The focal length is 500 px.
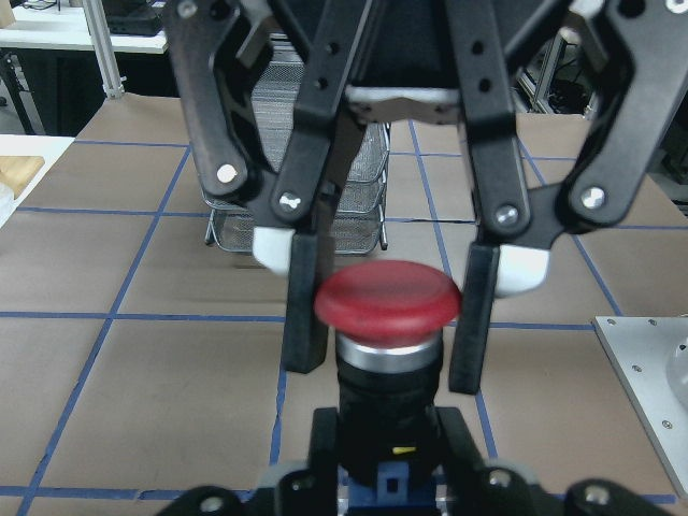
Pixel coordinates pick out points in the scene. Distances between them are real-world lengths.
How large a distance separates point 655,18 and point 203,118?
11.5 centimetres

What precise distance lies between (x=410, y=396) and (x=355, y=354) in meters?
0.02

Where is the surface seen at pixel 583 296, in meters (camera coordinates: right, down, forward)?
(0.358, 0.055, 0.757)

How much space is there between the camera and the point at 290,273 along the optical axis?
0.444 feet

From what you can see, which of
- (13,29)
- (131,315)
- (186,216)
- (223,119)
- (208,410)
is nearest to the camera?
(223,119)

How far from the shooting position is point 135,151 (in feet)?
3.30

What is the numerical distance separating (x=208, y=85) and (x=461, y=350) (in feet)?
0.32

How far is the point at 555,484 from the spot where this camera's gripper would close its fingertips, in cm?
46.4

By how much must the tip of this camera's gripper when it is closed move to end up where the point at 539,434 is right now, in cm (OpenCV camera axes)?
(20.9, 14.4, 41.5)

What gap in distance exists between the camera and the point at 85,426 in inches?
21.75

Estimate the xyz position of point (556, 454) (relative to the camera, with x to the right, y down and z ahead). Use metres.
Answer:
(0.235, 0.218, 0.559)

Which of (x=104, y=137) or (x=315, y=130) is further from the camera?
(x=104, y=137)

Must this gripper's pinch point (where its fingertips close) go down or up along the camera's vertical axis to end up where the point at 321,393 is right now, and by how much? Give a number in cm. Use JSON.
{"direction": "down", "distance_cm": 10.4}

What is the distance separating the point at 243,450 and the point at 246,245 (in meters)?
0.34

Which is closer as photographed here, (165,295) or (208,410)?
(208,410)

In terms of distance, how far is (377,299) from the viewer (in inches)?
4.86

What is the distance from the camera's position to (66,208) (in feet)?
2.79

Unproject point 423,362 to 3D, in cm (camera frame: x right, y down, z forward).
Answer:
(1.9, 2.6, 12.4)

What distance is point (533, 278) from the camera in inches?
4.97

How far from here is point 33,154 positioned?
106.7 centimetres

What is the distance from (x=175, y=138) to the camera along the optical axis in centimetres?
105.6

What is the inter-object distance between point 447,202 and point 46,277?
2.200ft

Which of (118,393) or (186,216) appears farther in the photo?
(186,216)

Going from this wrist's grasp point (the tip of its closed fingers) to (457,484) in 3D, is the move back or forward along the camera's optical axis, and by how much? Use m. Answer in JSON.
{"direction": "back", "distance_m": 0.037}

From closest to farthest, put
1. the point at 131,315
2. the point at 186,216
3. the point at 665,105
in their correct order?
the point at 665,105 → the point at 131,315 → the point at 186,216

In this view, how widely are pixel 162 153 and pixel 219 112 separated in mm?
950

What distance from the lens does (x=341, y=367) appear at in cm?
12.9
